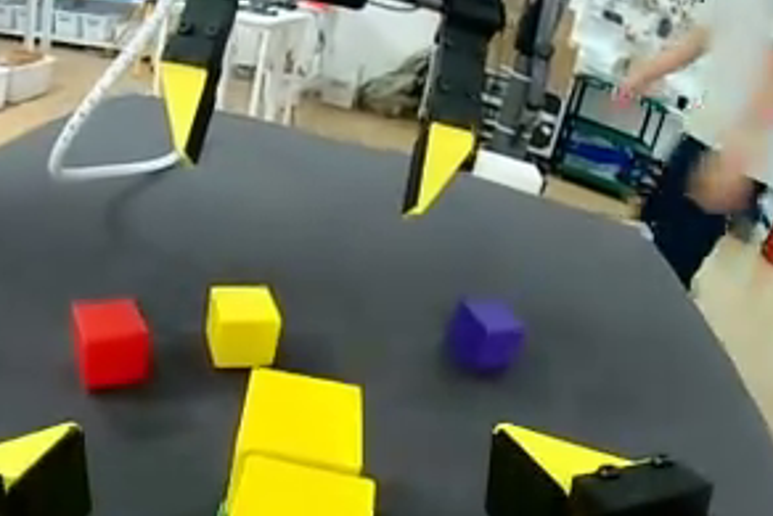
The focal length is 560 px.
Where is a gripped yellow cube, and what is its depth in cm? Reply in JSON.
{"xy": [300, 416], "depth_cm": 13.6}
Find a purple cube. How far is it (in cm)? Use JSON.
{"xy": [488, 334], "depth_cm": 29.8}
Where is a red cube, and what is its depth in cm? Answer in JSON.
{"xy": [112, 337], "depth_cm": 23.4}
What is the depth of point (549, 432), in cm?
26.9
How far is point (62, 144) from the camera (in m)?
0.305
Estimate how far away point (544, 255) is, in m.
0.474
